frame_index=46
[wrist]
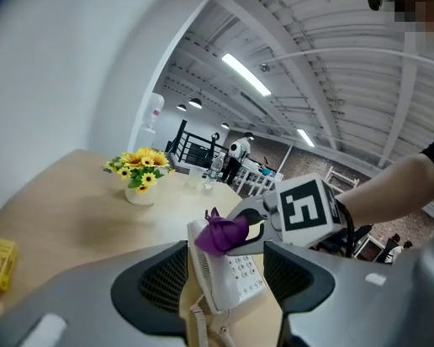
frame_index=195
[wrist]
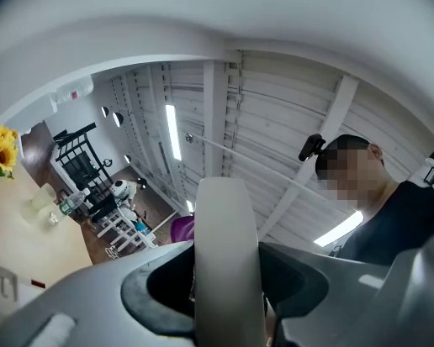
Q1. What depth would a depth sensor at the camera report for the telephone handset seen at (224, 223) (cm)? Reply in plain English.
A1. That's 10.4 cm.

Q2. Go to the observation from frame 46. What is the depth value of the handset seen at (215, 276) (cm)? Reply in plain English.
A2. It's 19.1 cm away.

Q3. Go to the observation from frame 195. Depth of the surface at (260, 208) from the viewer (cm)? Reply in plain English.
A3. Roughly 270.3 cm from the viewpoint.

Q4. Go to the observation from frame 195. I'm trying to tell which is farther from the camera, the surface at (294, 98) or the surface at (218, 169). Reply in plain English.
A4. I'd go with the surface at (218, 169).

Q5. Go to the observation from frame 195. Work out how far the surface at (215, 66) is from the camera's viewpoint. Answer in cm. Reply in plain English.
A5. Somewhere near 142.7 cm.

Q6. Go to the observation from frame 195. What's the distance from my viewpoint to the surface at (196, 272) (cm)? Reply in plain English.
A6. Maybe 8.5 cm.

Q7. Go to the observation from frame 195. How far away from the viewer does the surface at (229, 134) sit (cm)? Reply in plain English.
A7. Its depth is about 228.2 cm.

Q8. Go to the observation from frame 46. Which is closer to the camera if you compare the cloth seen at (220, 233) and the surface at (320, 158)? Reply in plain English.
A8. It looks like the cloth seen at (220, 233) is nearer.

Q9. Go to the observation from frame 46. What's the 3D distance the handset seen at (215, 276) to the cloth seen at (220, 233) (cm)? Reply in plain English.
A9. I get 9.1 cm.

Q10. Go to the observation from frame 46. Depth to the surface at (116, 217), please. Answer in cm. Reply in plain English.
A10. About 28.5 cm from the camera.

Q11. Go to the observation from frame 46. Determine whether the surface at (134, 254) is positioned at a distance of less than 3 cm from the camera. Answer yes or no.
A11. No.

